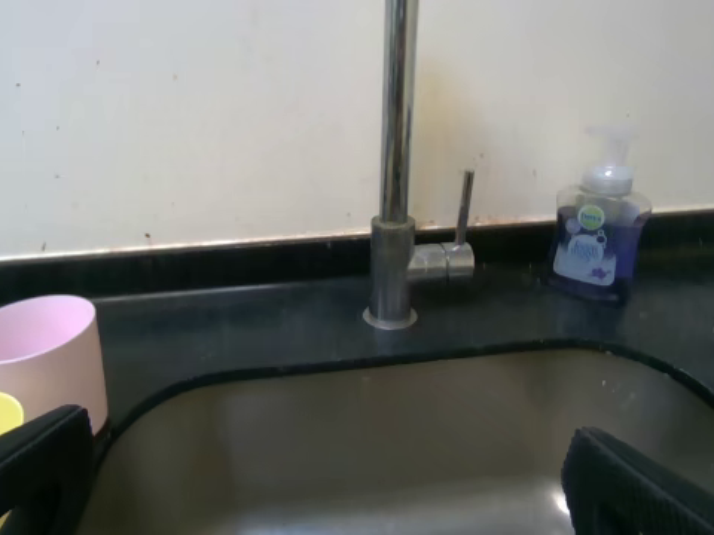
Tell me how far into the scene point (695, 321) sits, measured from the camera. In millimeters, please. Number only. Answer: 368
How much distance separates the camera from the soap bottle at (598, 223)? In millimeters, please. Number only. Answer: 389
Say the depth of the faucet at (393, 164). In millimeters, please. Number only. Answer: 344
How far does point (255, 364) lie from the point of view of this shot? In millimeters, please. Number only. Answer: 332
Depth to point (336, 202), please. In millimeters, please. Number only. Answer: 462
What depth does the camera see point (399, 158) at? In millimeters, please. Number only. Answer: 343
